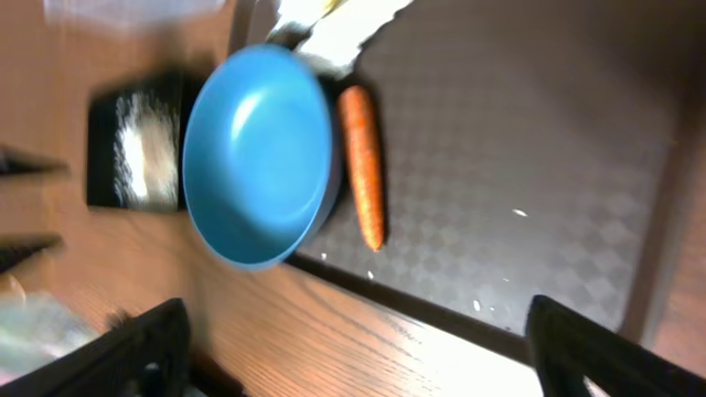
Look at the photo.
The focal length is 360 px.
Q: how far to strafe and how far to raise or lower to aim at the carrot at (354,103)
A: Adjust 0.3 cm right and 1.9 cm up.
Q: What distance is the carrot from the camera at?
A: I'd say 29.4 cm.
